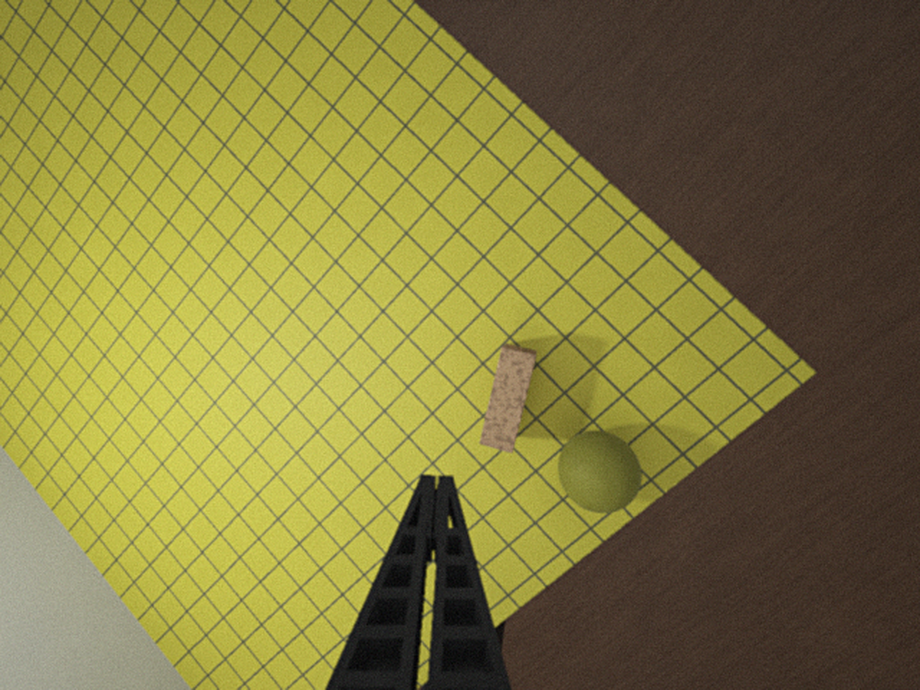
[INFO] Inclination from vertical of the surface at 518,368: 90°
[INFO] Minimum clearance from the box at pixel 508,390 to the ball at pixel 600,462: 3.9 cm
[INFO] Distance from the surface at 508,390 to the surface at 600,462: 9.0 cm
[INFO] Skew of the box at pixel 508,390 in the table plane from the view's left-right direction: 77°
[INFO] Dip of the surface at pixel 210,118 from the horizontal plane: 0°
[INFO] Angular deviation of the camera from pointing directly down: 12°
